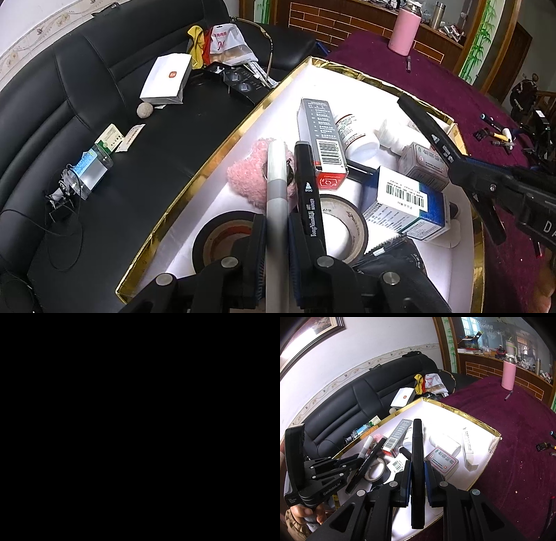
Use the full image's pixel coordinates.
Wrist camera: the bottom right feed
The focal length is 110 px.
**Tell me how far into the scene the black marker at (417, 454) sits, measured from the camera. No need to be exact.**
The depth is 12 cm.

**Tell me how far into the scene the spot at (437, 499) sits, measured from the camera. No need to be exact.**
The depth is 7 cm.

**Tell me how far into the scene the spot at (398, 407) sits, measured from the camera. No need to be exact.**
The depth is 95 cm.

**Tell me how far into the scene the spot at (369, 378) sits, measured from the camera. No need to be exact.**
The depth is 85 cm.

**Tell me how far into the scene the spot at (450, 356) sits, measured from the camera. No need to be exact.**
The depth is 117 cm.

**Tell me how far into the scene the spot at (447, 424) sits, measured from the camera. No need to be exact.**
The depth is 24 cm.

